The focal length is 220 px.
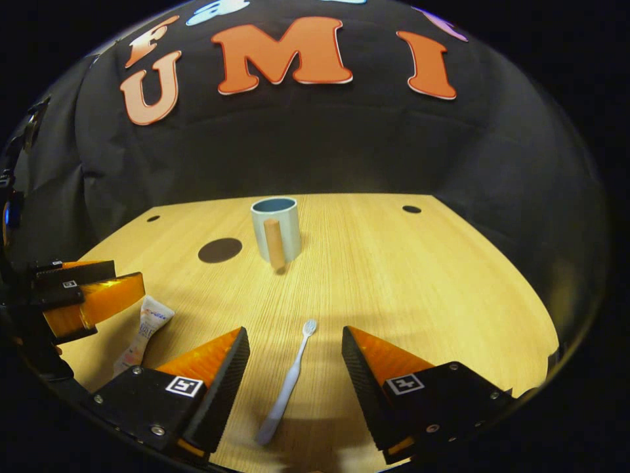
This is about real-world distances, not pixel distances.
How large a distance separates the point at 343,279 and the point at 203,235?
32.1cm

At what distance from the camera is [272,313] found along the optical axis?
23.2cm

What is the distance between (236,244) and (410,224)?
366 millimetres

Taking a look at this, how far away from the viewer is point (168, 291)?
0.832ft

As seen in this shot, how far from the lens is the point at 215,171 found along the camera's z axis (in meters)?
0.557

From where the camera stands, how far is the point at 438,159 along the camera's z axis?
49.3cm

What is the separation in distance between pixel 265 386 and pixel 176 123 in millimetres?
698

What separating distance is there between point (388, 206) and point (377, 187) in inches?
4.09

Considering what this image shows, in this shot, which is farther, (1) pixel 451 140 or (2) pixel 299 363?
(1) pixel 451 140

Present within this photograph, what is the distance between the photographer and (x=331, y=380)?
0.497ft

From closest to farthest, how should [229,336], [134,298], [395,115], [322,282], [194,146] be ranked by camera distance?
1. [229,336]
2. [134,298]
3. [322,282]
4. [395,115]
5. [194,146]

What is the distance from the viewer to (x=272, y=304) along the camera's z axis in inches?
9.64

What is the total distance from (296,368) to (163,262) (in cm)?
32.9

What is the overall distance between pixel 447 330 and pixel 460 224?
34.3 centimetres

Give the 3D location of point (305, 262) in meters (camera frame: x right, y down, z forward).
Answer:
(-0.014, 0.046, 0.326)

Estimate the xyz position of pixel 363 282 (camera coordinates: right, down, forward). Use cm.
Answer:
(6.8, 7.0, 27.9)

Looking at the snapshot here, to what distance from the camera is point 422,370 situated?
0.228 feet

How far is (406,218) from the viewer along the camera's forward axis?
1.497 ft

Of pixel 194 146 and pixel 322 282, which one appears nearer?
pixel 322 282

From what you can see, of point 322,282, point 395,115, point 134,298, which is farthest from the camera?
point 395,115

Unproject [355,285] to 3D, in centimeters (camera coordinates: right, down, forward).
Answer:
(5.6, 7.4, 27.4)

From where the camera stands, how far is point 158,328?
0.173 meters
